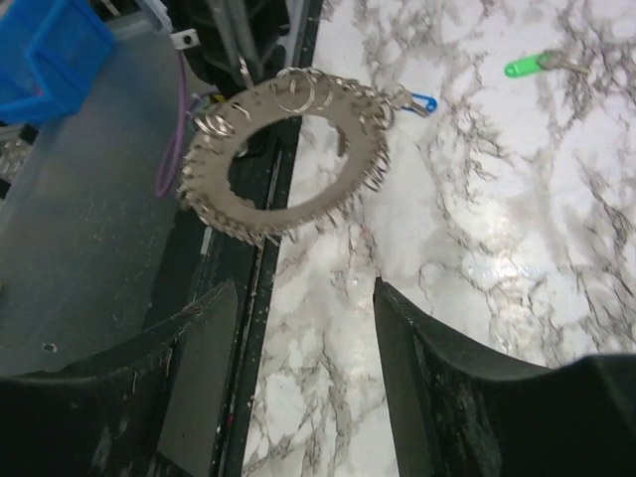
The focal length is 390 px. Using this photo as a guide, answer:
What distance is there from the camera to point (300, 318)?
373 mm

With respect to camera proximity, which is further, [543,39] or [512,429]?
[543,39]

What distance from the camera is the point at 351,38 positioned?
533 millimetres

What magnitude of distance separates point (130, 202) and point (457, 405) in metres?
0.56

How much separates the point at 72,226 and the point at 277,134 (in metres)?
0.33

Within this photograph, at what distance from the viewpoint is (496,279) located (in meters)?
0.33

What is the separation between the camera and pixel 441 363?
0.07 metres

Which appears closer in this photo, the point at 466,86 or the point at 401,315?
the point at 401,315

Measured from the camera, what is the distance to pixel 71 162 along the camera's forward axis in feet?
2.07

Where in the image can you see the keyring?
[343,169]

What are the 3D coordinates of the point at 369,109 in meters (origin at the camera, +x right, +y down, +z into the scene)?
(0.028, -0.076, 0.227)

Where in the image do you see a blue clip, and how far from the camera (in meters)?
[428,100], 0.436 meters

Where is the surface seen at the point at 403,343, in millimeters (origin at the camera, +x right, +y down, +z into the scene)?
(21, 26, 98)

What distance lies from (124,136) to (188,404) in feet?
2.03

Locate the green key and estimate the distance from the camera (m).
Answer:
[537,66], 0.408 m

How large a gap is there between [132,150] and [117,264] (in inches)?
7.68

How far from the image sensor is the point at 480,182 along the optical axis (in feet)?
1.22

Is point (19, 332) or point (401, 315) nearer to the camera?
point (401, 315)

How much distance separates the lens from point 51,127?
70.5 centimetres

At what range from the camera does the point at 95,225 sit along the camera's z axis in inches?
21.19
